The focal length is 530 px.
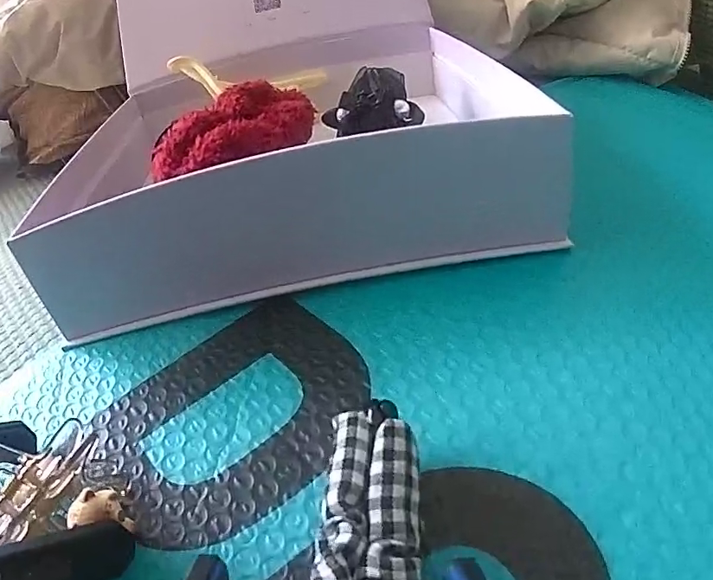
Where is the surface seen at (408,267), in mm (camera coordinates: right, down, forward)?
(21, -9, 214)

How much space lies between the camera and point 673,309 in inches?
7.37

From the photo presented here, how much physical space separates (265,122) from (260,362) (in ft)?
0.352

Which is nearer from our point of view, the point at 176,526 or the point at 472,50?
the point at 176,526

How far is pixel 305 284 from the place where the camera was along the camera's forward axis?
0.699ft

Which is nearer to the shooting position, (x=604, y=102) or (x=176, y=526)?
(x=176, y=526)

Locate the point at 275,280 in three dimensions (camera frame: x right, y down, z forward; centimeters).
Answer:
(-3.2, -0.4, 21.2)

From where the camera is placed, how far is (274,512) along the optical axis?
0.472 feet

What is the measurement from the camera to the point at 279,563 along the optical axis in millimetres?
131

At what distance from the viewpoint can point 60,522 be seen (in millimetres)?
126

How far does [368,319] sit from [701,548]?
14.0 cm

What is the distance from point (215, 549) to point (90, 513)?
0.039 meters

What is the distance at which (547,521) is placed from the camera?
0.130 meters

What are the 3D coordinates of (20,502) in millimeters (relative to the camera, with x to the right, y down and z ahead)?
(-97, 55, 121)

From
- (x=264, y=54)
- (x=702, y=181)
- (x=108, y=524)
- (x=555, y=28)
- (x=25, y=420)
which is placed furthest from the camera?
(x=555, y=28)

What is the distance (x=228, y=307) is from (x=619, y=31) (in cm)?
40.0

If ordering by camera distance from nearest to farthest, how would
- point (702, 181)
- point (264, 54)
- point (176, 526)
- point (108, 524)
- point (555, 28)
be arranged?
point (108, 524) < point (176, 526) < point (702, 181) < point (264, 54) < point (555, 28)

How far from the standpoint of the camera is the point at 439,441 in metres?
0.156

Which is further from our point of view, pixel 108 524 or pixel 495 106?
pixel 495 106

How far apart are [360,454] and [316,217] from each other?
97mm

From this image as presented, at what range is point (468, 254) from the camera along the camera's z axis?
214 millimetres

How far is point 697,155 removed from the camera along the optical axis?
0.292 meters

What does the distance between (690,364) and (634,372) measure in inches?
1.00
